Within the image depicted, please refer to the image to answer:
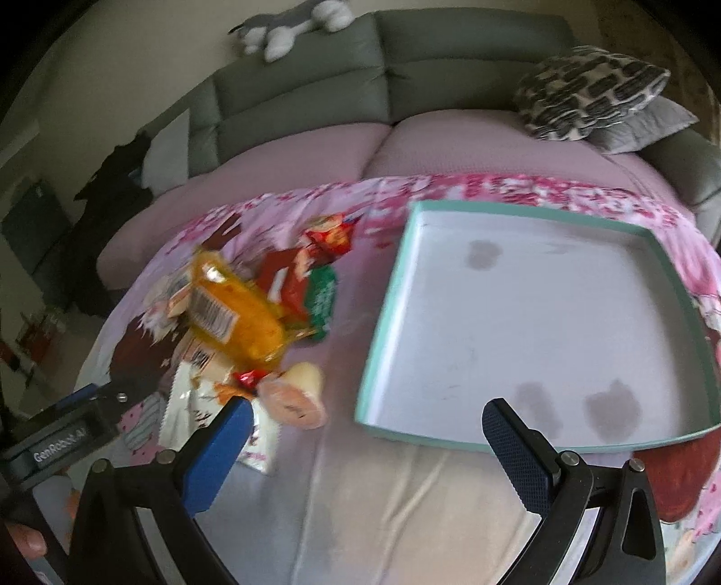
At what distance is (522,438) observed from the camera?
0.073 metres

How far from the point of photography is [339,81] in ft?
2.407

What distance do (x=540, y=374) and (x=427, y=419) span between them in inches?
3.35

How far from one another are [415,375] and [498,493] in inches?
3.88

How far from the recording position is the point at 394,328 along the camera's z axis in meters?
0.208

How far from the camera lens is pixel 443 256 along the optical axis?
0.251 metres

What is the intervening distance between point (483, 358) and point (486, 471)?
0.257 feet

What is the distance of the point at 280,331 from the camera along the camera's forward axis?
0.192 meters

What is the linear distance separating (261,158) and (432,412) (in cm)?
84.8

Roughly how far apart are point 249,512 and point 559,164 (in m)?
0.606

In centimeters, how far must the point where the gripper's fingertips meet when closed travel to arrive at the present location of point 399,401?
5.6

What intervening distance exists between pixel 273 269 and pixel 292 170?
43.7 centimetres

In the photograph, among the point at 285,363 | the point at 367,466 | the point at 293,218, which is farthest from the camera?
the point at 293,218

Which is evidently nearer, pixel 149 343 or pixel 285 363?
pixel 285 363

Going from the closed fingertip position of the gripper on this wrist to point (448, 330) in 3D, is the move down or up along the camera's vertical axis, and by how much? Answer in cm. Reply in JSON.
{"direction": "up", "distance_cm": 2.7}

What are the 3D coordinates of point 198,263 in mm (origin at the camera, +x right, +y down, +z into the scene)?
(-120, -39, 172)

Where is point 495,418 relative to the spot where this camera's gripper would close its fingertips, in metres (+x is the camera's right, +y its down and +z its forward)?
(0.048, 0.002, -0.037)

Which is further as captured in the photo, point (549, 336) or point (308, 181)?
point (308, 181)

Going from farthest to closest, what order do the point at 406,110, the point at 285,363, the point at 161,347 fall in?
the point at 406,110 > the point at 161,347 > the point at 285,363

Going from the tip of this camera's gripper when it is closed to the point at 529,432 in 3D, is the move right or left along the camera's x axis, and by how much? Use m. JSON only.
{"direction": "right", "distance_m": 0.053}

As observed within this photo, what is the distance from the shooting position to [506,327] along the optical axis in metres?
0.190

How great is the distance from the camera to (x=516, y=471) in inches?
2.85

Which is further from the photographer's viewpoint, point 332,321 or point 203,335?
point 332,321

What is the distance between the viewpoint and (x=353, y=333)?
0.224 m

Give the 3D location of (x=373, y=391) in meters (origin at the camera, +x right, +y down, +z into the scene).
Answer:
(0.005, 0.047, 0.171)

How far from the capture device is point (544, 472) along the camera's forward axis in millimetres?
57

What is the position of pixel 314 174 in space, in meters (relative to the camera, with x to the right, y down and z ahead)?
(-0.104, -0.294, 0.509)
